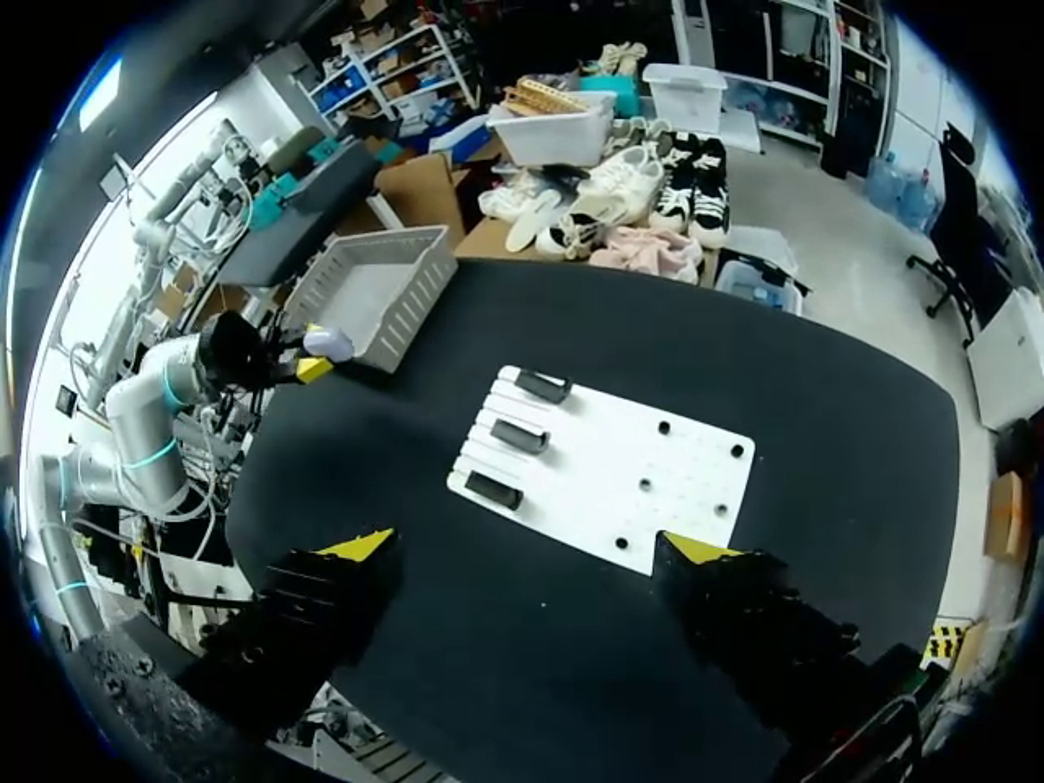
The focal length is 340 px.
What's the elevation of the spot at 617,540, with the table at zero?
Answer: 0.6 inches
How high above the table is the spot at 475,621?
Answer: 0.0 inches
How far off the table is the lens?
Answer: 13.6 inches
